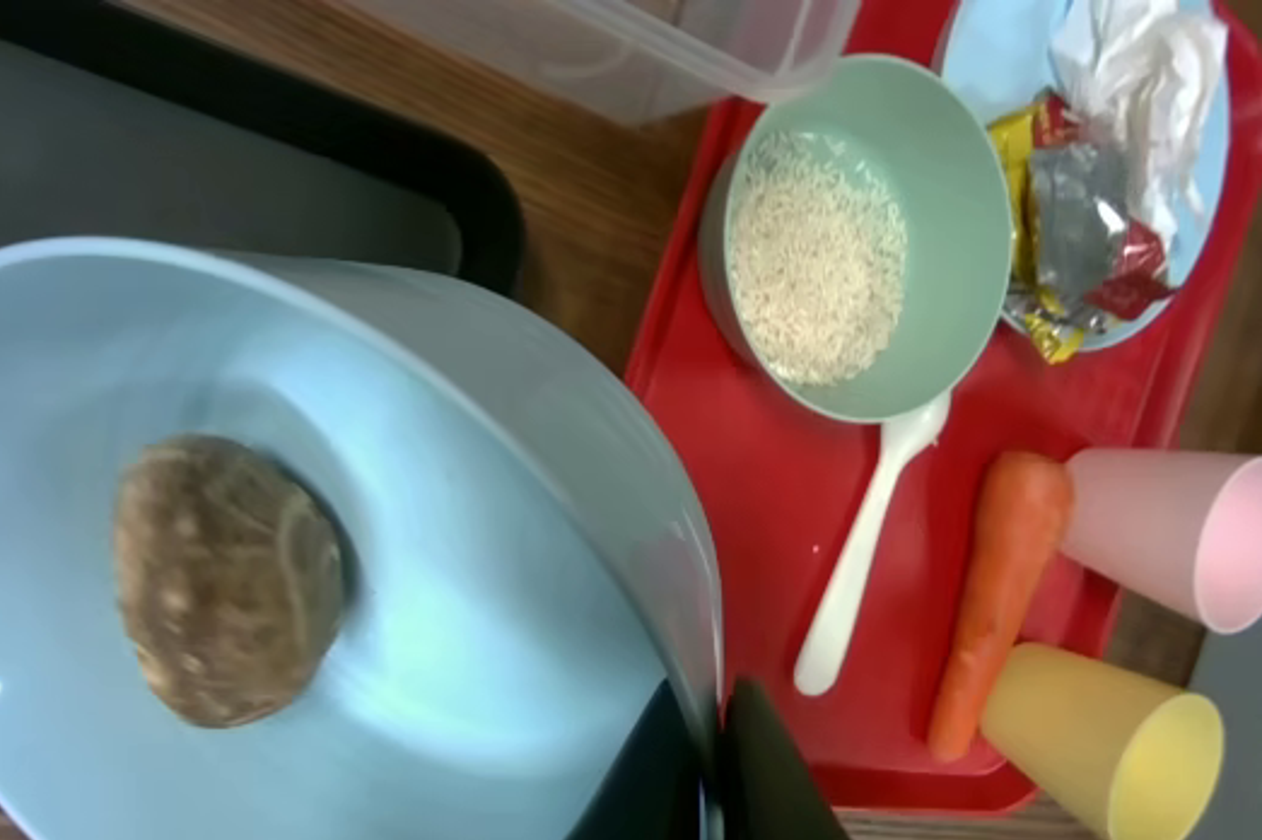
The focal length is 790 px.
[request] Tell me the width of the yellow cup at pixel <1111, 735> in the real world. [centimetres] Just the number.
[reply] 6
